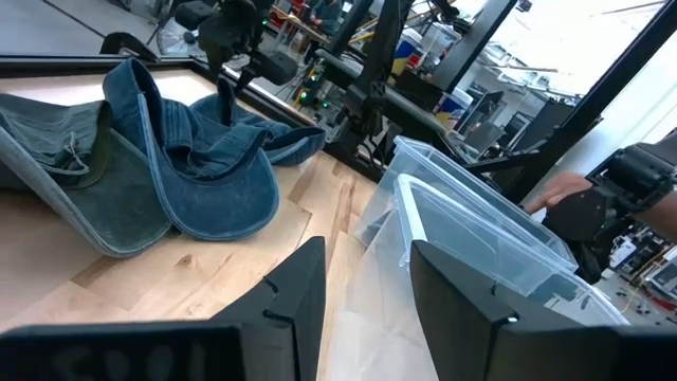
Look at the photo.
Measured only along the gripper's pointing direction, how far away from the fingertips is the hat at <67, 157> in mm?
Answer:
81 millimeters from the fingertips.
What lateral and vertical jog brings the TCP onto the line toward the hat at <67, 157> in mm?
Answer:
Shift it 158 millimeters left and 12 millimeters up.
